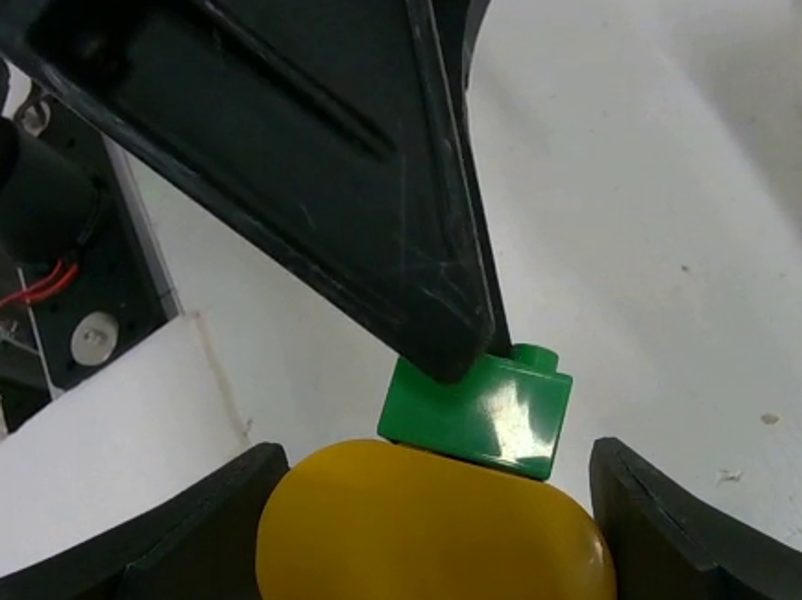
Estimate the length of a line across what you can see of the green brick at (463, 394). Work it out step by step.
Real size ≈ 3.1 cm
Edge pixels: (392, 376), (563, 419)
Size in pixels = √((563 - 392)² + (419 - 376)²) = 176 px
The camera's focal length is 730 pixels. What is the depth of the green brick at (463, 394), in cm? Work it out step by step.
Distance = focal length · real size / size in pixels = 730 · 3.1 / 176 = 12.9 cm
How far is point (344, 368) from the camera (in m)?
0.34
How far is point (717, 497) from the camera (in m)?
0.27
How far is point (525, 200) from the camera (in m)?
0.34
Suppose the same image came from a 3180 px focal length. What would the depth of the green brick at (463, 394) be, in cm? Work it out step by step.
Distance = focal length · real size / size in pixels = 3180 · 3.1 / 176 = 56.0 cm
